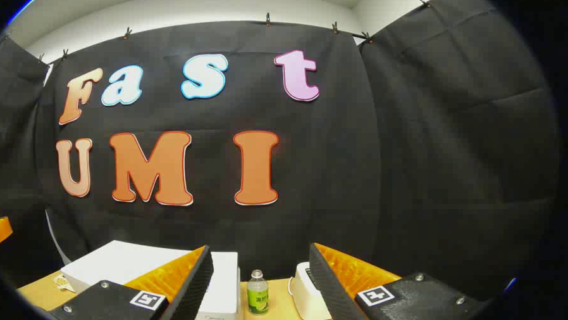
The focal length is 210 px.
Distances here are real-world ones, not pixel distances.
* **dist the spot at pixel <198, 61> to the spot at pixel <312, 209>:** 88 cm
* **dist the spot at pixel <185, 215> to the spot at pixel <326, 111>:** 76 cm
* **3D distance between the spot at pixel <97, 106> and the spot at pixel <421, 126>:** 145 cm
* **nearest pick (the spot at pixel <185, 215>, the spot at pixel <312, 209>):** The spot at pixel <185, 215>
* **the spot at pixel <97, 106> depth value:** 60 cm
